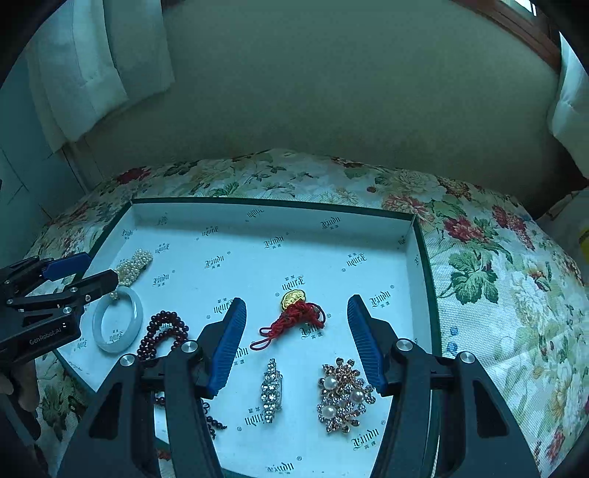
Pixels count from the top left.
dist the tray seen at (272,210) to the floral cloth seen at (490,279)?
239 mm
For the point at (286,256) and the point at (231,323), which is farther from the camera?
the point at (286,256)
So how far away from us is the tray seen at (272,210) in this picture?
209 mm
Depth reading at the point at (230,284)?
187 mm
